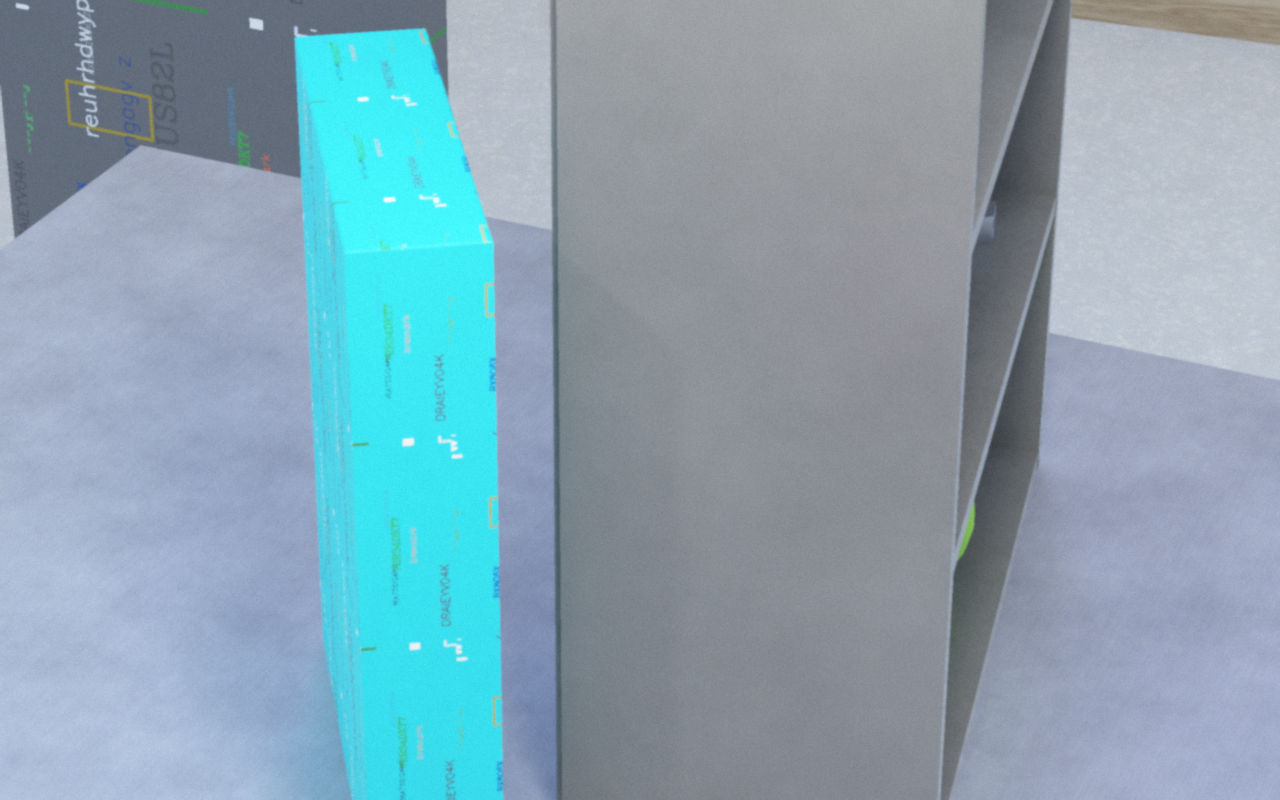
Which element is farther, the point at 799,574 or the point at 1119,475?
the point at 1119,475

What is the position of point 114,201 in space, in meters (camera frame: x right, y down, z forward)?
(-0.295, -0.112, 1.960)

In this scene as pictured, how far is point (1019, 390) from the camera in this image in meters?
1.687

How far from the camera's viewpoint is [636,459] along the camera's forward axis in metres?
1.353

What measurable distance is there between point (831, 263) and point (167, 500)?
497 mm

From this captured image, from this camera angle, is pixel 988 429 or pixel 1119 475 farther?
pixel 1119 475

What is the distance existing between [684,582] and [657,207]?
164 millimetres

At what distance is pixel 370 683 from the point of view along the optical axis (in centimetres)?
134.9

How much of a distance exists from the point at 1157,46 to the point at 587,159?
3.115 meters

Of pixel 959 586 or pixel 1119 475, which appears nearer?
pixel 959 586

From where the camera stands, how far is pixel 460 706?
136.1 centimetres

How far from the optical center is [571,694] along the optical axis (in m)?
1.413

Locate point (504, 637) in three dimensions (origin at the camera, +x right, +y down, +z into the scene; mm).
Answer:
(-61, 107, 1574)

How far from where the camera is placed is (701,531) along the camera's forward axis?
4.468 feet

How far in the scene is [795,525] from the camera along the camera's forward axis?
135.1 centimetres

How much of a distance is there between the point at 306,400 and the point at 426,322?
0.496m

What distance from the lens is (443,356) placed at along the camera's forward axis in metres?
1.284

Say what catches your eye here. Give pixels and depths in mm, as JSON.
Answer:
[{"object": "box", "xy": [401, 419], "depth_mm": 1294}]
